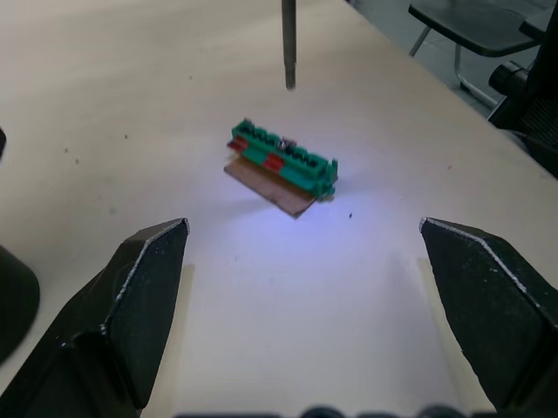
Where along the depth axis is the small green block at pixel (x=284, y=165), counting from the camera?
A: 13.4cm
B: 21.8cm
A
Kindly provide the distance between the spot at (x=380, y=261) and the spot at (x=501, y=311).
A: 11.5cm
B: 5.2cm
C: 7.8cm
B
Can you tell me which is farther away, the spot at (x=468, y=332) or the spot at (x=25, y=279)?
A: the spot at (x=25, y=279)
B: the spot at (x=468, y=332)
A
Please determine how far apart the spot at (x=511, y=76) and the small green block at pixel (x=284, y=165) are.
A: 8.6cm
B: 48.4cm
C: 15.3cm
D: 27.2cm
B
